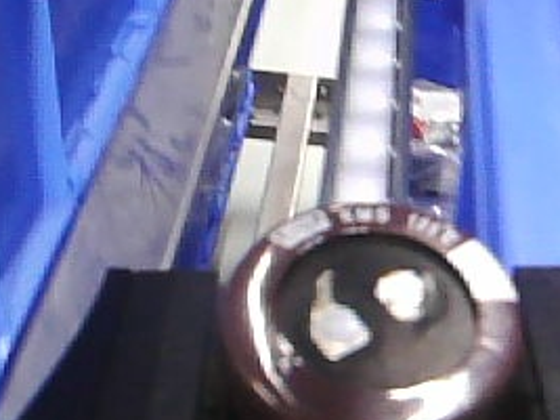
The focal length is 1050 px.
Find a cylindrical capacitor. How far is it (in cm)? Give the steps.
Position in the image: (370, 318)
Opposite edges: (235, 402), (504, 402)
Apparent span = 504 - 235 = 269 px
Real span ~ 2.4 cm
Depth = focal length * real span / apparent span = 1050 * 2.4 / 269 = 9.4 cm
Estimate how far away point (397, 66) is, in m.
0.451
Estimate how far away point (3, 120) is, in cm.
32.0
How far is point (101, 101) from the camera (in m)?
0.429
